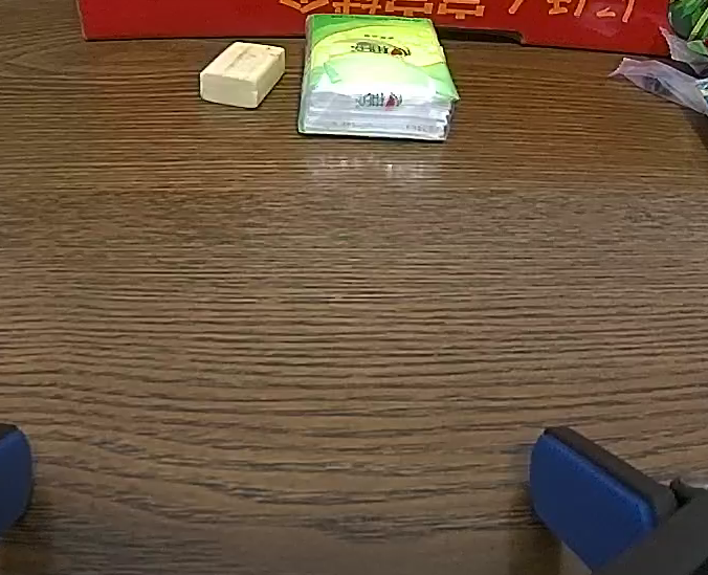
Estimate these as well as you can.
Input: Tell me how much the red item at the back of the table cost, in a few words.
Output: Can't tell from the photo.
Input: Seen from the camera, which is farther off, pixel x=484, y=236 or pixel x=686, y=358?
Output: pixel x=484, y=236
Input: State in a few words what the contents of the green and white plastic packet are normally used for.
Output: Wiping hands or face.
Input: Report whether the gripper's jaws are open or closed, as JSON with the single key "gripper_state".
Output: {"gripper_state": "open"}
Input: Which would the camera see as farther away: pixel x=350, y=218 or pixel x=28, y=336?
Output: pixel x=350, y=218
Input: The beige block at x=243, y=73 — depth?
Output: 26.4 cm
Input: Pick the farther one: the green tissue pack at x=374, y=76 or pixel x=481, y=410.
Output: the green tissue pack at x=374, y=76
